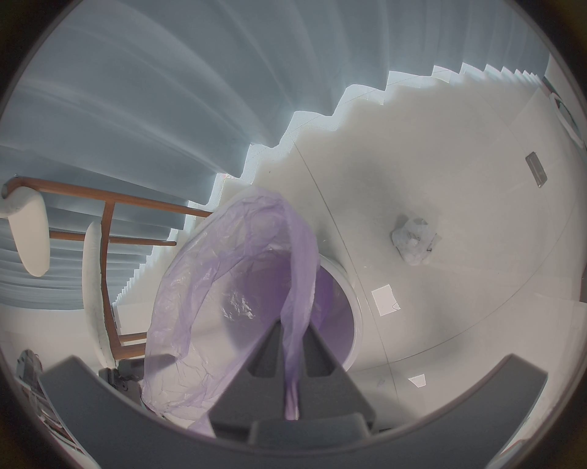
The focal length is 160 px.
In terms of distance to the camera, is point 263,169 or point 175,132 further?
point 263,169

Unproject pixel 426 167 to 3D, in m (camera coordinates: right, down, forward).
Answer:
(0.362, -0.185, 0.330)

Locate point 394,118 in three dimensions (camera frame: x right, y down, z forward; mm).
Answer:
(316, -364, 369)

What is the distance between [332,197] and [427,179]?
27.0 cm

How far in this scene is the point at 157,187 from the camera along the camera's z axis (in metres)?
0.408

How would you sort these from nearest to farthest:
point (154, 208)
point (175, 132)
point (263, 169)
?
point (175, 132) → point (154, 208) → point (263, 169)

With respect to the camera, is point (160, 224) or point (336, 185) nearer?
point (336, 185)

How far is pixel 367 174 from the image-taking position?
39.7 cm

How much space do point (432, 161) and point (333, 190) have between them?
30.1 centimetres

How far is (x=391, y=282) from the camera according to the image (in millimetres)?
349

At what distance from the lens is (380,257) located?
0.367 meters

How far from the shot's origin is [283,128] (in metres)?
0.449

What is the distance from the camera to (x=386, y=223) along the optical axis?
368 millimetres

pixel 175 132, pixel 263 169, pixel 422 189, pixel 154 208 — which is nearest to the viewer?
pixel 175 132

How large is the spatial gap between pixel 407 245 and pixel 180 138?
0.605 metres

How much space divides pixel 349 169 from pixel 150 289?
135.6 centimetres

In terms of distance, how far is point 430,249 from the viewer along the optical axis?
0.264m

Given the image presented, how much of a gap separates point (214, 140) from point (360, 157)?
0.431m

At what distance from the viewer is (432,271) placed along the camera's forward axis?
1.012 feet

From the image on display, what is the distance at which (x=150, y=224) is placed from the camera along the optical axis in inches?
20.29

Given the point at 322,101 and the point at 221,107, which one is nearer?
the point at 221,107

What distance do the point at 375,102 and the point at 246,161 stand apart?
515 millimetres

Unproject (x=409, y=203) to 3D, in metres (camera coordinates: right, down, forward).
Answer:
(0.300, -0.083, 0.347)
